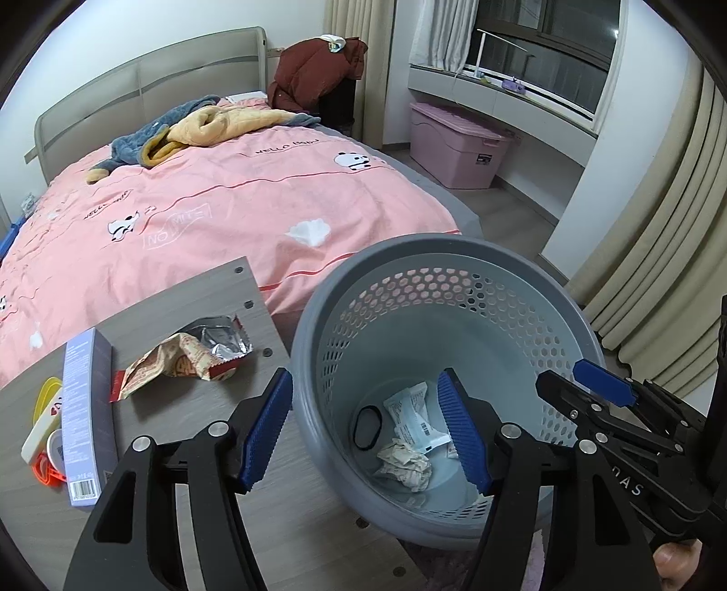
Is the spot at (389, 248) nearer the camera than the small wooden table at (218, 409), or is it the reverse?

the small wooden table at (218, 409)

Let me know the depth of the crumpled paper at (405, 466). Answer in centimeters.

32.0 centimeters

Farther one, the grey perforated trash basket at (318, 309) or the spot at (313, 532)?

the grey perforated trash basket at (318, 309)

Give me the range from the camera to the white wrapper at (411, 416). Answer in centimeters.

36.8 centimeters

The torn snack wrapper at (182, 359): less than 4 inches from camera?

nope

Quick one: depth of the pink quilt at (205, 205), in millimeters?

391 millimeters

